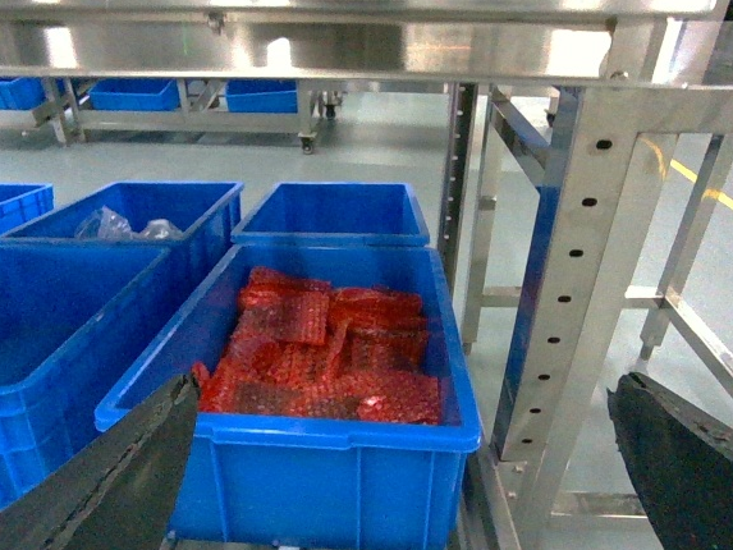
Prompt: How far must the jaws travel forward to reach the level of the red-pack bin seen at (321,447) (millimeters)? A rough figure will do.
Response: 230 mm

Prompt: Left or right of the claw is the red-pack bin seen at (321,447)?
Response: left

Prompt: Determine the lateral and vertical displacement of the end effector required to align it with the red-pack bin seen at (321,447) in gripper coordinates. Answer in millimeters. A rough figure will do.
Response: 41 mm left, then 282 mm down

